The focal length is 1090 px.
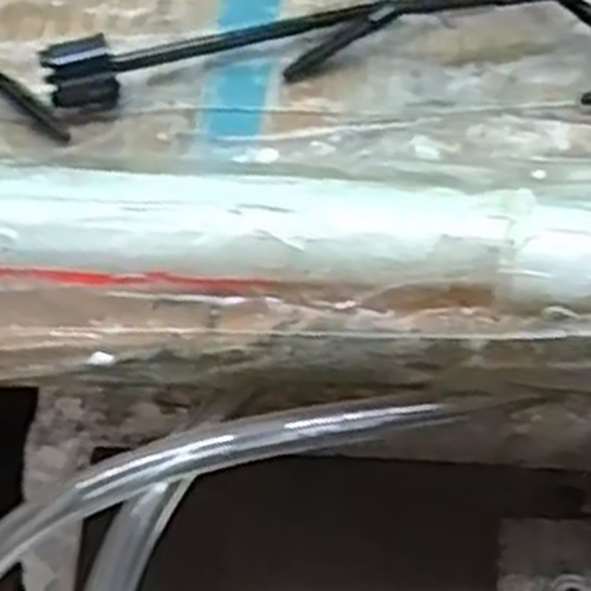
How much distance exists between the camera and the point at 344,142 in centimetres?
24.3

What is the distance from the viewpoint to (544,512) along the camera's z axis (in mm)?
268

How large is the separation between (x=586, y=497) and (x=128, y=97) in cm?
14.9

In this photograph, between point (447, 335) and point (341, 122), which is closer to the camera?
point (447, 335)

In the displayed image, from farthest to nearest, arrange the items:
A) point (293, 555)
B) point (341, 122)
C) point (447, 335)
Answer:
point (293, 555) → point (341, 122) → point (447, 335)

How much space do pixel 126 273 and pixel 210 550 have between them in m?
0.093

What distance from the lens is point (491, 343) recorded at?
0.209 metres

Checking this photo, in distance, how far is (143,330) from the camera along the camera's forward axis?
21.7cm

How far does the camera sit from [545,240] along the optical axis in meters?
0.203

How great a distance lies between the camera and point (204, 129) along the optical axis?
0.252 meters

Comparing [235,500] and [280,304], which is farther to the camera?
[235,500]

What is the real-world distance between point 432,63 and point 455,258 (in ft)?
0.248

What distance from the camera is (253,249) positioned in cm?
21.0

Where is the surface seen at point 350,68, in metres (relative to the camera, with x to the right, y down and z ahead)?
(0.013, -0.054, 0.264)

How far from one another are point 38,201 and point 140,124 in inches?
1.77

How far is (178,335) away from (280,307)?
22 millimetres

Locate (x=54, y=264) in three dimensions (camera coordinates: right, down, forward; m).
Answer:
(-0.047, -0.006, 0.217)

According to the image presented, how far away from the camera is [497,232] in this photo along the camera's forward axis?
0.204 metres

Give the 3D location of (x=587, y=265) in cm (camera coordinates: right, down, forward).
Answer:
(5.5, -0.6, 20.2)

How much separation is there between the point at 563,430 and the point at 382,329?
0.108 m

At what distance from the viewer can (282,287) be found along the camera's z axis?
21.1 centimetres

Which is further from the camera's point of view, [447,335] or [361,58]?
[361,58]

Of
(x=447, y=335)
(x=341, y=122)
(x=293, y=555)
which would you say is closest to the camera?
(x=447, y=335)
